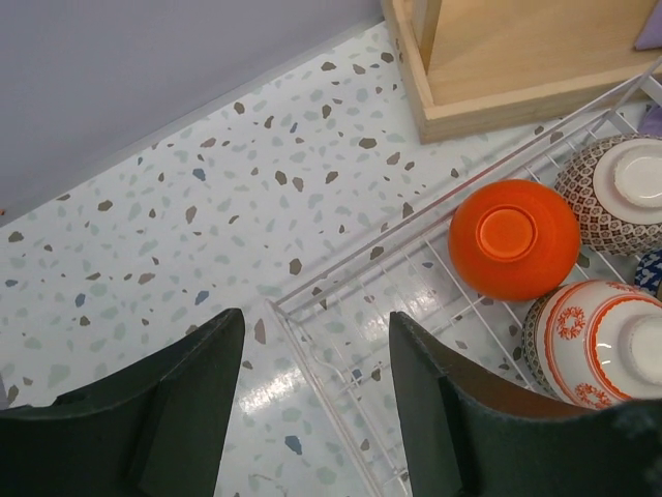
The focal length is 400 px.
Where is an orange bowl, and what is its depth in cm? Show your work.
Position in the image: (513, 235)
Edge pixels: (514, 180), (514, 299)
Size in pixels = 299 - 180 = 119 px
True size: about 10.4 cm
Distance = focal length * true size / size in pixels = 400 * 10.4 / 119 = 35.0 cm
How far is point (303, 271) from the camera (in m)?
0.448
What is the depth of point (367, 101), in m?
0.506
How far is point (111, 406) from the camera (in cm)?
6.5
